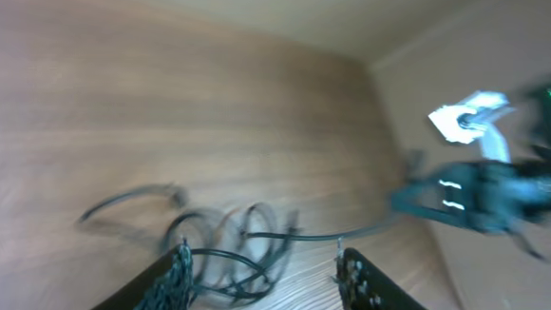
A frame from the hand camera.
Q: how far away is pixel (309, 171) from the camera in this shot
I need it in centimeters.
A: About 63.6 cm.
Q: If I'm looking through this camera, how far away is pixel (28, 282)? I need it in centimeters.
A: About 29.8 cm.
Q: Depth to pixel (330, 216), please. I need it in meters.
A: About 0.629 m.
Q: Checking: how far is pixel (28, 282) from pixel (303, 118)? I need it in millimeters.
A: About 537 mm.
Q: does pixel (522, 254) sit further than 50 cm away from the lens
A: Yes.
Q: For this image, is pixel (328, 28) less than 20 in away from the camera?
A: No.
